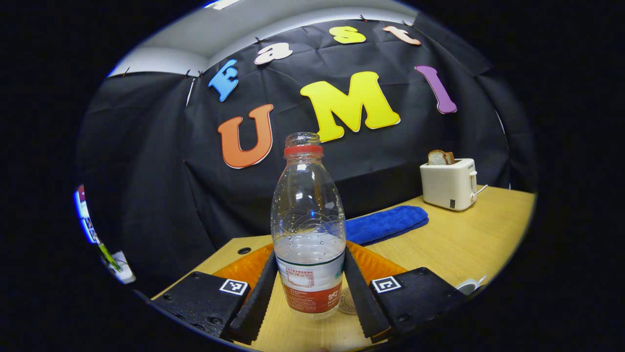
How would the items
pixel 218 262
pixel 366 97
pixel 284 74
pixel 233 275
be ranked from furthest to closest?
1. pixel 284 74
2. pixel 366 97
3. pixel 218 262
4. pixel 233 275

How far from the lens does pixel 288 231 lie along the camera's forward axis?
9.2 cm

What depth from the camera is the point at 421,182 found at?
1.654 ft

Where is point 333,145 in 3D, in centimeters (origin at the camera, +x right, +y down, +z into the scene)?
(7.8, -13.1, 53.5)

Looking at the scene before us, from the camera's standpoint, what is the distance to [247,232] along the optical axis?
63.1cm

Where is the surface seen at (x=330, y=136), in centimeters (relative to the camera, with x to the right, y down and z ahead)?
(6.7, -17.1, 53.5)

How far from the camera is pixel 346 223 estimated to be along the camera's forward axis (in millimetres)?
465

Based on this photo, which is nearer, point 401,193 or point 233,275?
point 233,275

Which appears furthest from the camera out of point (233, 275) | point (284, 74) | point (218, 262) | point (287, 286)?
point (284, 74)

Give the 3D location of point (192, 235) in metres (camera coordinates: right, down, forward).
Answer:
(-0.555, 0.302, 0.510)

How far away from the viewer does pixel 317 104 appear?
0.534 metres

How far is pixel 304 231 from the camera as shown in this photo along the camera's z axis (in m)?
0.091

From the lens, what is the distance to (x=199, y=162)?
592 millimetres

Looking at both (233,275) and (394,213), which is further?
(394,213)

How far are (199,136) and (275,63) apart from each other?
56.8 centimetres

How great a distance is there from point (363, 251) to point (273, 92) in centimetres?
71.7

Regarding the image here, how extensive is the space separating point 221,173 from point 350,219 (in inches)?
22.34

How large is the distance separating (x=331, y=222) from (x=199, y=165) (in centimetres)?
74.1

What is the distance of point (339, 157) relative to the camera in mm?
532

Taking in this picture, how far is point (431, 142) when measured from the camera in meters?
0.465

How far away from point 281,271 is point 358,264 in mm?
57

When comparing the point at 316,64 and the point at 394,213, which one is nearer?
the point at 394,213

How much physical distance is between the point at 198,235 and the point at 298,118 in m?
0.746
